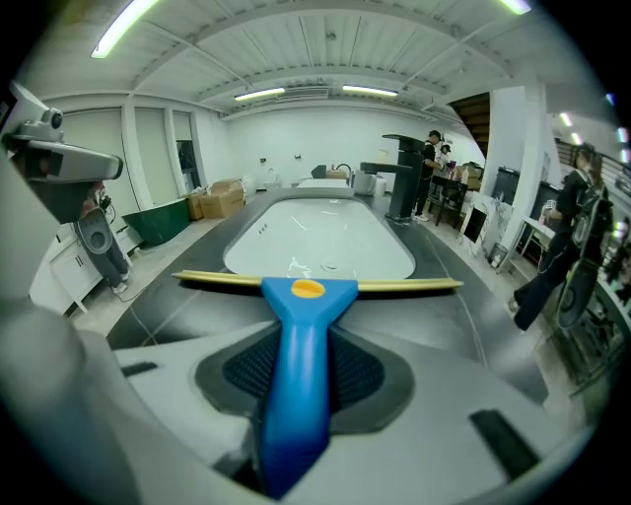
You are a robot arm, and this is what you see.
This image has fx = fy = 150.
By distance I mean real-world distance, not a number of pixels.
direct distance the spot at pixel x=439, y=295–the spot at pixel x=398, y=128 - 516 cm.
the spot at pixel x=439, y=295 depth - 14 cm.
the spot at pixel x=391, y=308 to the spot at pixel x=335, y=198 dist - 46 cm.
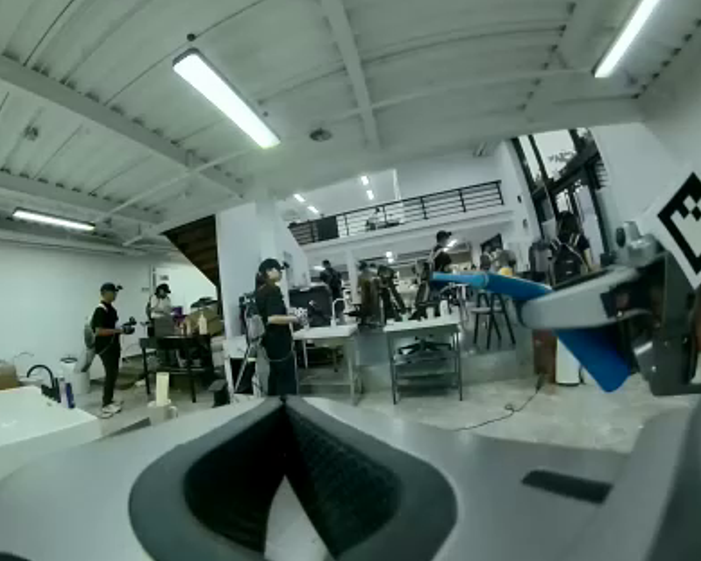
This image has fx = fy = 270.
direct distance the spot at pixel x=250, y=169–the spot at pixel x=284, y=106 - 119 cm.
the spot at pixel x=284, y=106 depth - 214 cm.
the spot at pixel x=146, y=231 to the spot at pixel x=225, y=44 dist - 361 cm.
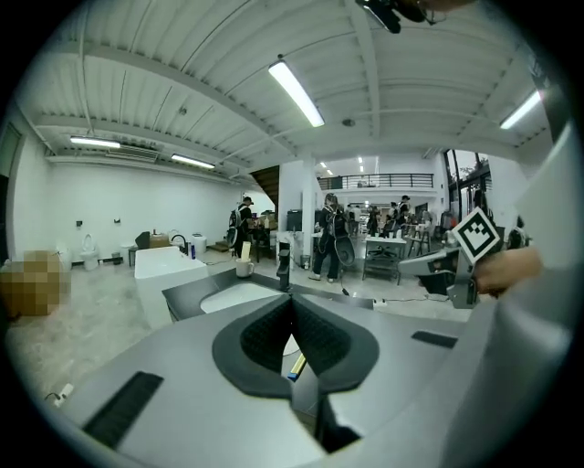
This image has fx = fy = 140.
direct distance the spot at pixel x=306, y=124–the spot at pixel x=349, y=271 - 298 cm.
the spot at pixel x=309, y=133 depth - 252 cm.
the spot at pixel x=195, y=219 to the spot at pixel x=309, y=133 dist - 421 cm.
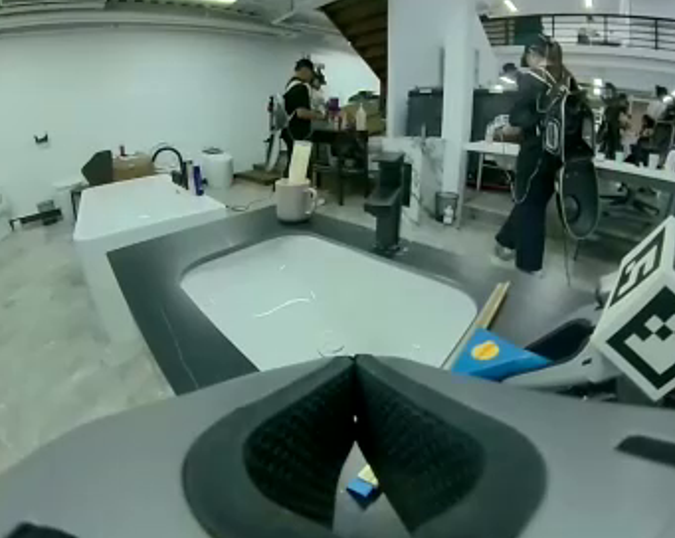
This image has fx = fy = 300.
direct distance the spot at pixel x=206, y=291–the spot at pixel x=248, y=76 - 504 cm.
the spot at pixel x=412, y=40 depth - 278 cm.
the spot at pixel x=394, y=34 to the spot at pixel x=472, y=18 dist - 97 cm.
